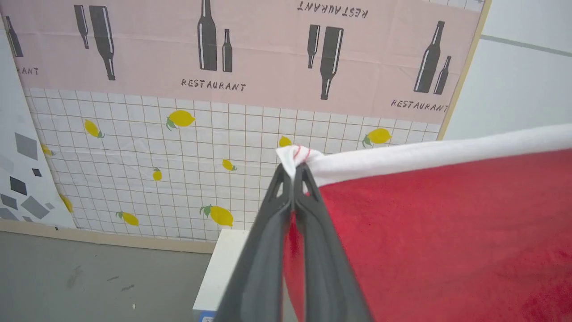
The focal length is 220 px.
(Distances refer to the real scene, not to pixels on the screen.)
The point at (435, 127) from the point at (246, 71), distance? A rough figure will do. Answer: 580 mm
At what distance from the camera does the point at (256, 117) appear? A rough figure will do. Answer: 628 mm
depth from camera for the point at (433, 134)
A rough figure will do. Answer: 659 mm
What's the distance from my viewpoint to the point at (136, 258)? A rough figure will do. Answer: 809 mm
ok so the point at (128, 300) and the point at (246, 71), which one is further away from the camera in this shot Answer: the point at (128, 300)
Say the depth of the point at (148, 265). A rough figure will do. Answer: 790 mm
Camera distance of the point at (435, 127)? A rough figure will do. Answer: 651 mm
